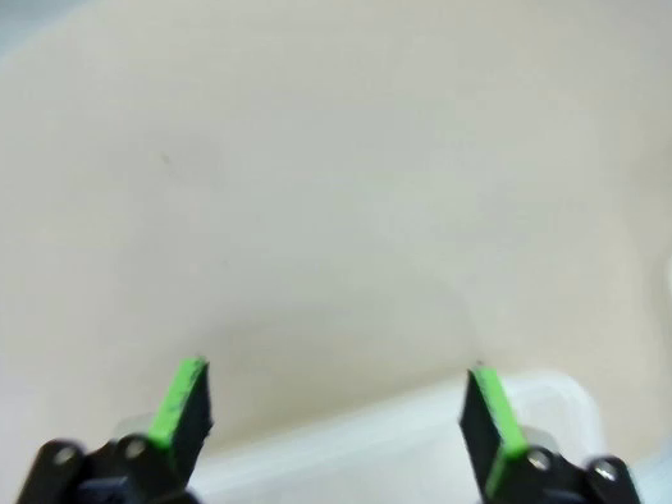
Query: How far does the camera sit from the spot at (426, 97), in centimeters? Answer in JSON.
Result: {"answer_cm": 29.8}
Query: Please tell me the depth of the spot at (241, 141) as seen from the camera. [centimeters] Answer in JSON.
Result: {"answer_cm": 28.3}
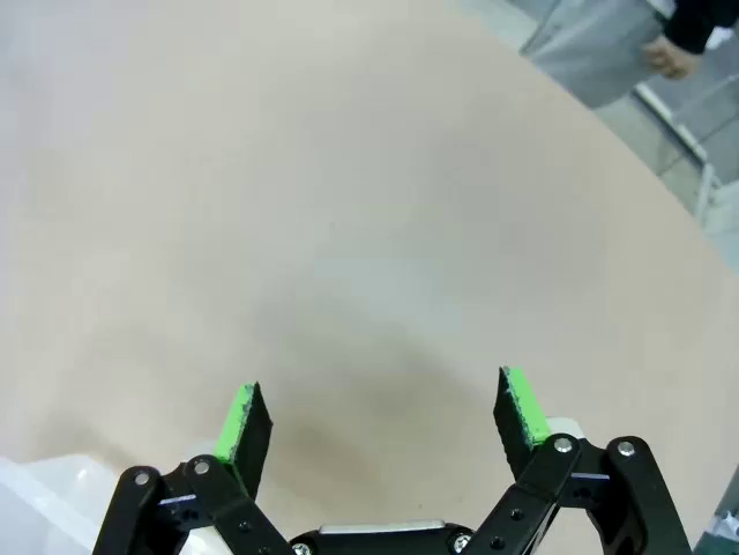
Query: How far does the camera sit from the spot at (298, 149), in centimeters? Answer in JSON.
Result: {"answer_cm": 26.2}
Query: Please tell me the depth of the spot at (210, 44) as seen from the camera. [centimeters] Answer in JSON.
Result: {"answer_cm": 26.3}
